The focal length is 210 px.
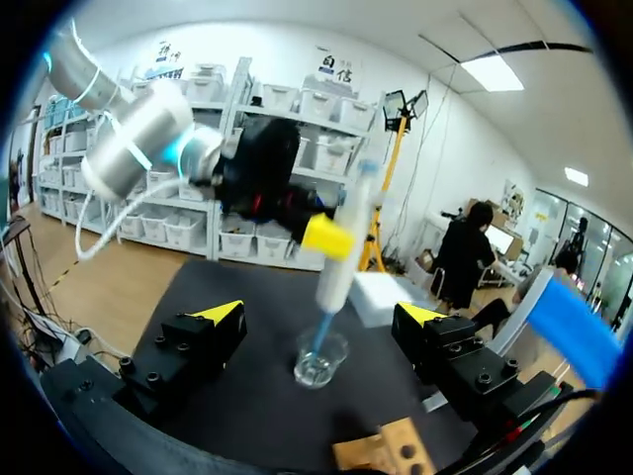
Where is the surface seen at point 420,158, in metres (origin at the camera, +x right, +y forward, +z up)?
(1.242, 2.276, 0.901)

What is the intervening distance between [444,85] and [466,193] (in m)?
1.643

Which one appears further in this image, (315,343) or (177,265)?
(177,265)

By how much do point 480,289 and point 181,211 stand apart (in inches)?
157.41

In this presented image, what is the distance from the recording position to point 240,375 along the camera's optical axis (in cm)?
24.2

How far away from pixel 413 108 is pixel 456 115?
63.05 inches

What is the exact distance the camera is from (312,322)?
39.6cm

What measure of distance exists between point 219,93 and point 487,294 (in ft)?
13.517

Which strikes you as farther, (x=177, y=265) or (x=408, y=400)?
(x=177, y=265)

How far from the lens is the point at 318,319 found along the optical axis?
1.346 ft

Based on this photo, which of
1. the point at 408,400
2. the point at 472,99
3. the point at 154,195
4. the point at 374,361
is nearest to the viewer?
the point at 408,400

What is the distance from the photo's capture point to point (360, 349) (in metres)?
0.347

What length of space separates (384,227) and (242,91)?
2.128 m

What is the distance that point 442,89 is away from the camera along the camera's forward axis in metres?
1.962

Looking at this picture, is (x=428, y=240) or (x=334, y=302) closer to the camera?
(x=334, y=302)

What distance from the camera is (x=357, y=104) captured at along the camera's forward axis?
143.8 cm

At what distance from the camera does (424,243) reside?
252.5 centimetres

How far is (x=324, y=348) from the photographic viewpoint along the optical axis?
253 millimetres

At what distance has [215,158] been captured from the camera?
0.233 metres

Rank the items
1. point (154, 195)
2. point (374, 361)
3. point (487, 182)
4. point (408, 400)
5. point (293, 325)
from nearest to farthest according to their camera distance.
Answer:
1. point (408, 400)
2. point (374, 361)
3. point (293, 325)
4. point (154, 195)
5. point (487, 182)

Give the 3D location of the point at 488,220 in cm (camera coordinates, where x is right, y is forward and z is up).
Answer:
(128.0, 122.1, 8.6)

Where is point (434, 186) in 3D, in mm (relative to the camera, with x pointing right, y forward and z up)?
(1520, 2455, 599)

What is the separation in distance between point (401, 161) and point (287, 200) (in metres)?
2.373
